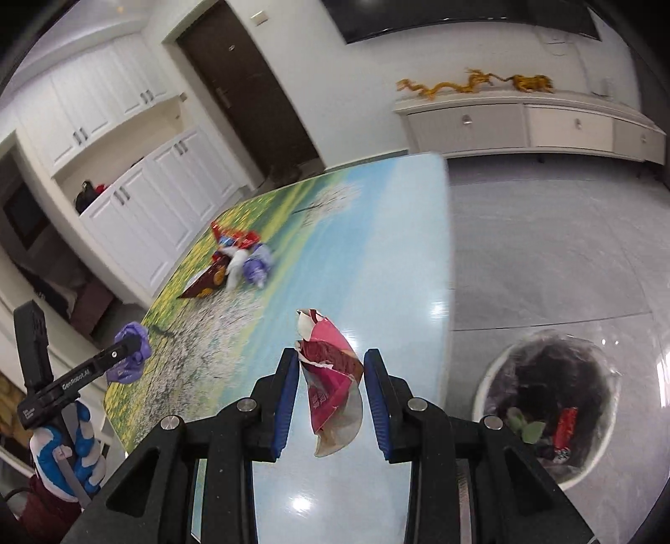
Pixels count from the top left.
> Checking: how far is the surface at <133, 237> from my camera right now? Answer in a sentence.
That's 141.2 cm.
> Find the distance between the surface at <228, 438> and the camera. Answer in a sentence.
It's 6.3 cm away.
> Report the depth value at the surface at <550, 250>. Answer in a sentence.
Its depth is about 63.3 cm.
> I'm trying to figure out if the surface at <446, 257> or the surface at <359, 197> is closer to the camera. Which? Answer in a sentence.
I'd say the surface at <446, 257>.
> Compute the depth difference, the surface at <225, 222> minus the surface at <342, 457>. Tell me briefly.
Close to 43.0 cm.
> How far apart are the surface at <550, 250> and the surface at <446, 257> in real space, point to point? Tell me briefly.
Straight line: 76.4 cm.
